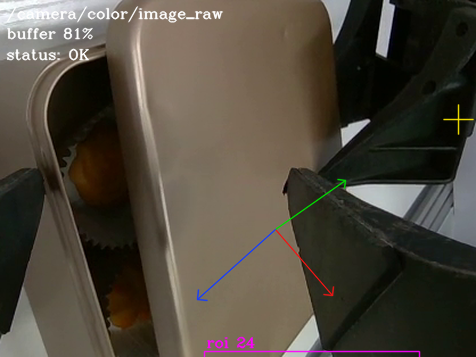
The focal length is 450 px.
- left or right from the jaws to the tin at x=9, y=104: left
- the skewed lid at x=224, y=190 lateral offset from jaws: right: 0.024 metres
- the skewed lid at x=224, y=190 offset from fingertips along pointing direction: 0.016 metres
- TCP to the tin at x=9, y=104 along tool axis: 0.021 metres
